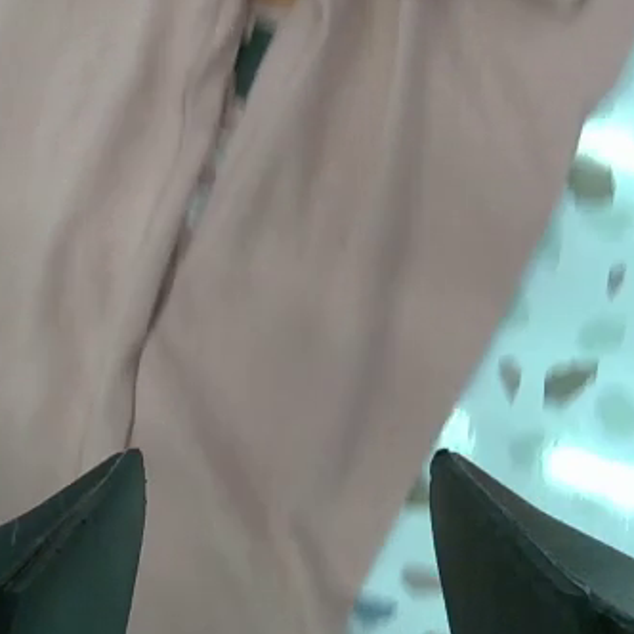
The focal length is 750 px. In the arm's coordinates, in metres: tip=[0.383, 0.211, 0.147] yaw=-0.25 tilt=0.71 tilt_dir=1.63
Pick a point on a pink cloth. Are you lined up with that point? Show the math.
Pink cloth: at (449, 46)
Going straight down, the gripper lands at: (383, 349)
Offset right in the image ~ 0.021 m
Offset up in the image ~ 0.104 m
Image right, in the arm's axes = (cos(yaw), sin(yaw)) = (cos(-0.25), sin(-0.25)) = (0.969, -0.247)
Image up, in the arm's axes = (-sin(yaw), cos(yaw)) = (0.247, 0.969)
Move = offset right * image right + offset up * image up = 0.021 * (0.969, -0.247) + 0.104 * (0.247, 0.969) = (0.046, 0.096) m
Goal = tip + move = (0.383, 0.211) + (0.046, 0.096) = (0.429, 0.307) m
Length of the move = sqrt(0.046**2 + 0.096**2) = 0.106 m
Lined up (within 0.02 m)? 0.106 >= 0.02, so no
